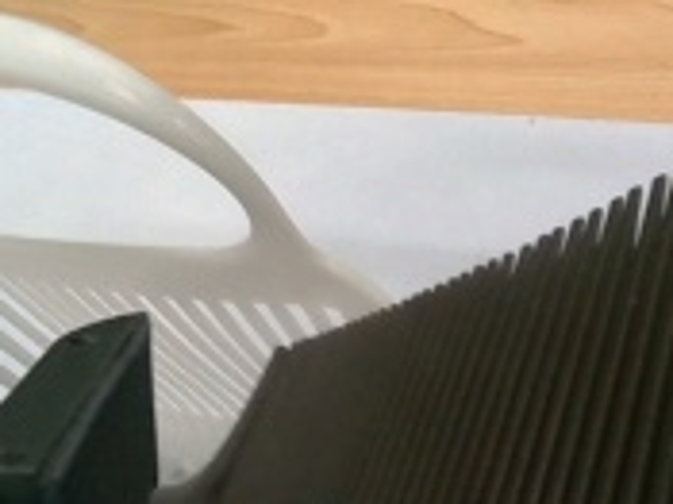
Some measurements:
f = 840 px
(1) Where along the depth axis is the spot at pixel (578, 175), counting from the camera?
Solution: 24.5 cm
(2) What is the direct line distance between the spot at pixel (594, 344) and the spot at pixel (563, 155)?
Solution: 18.9 cm
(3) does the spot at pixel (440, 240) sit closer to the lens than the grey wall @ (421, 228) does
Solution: I can't answer that: there isn't a grey wall in the photo.
